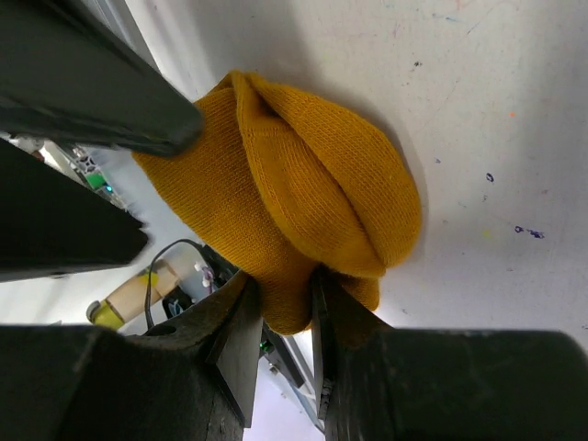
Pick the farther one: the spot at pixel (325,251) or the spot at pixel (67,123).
the spot at pixel (325,251)
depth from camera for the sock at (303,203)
98 millimetres
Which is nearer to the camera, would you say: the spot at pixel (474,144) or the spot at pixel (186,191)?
the spot at pixel (474,144)
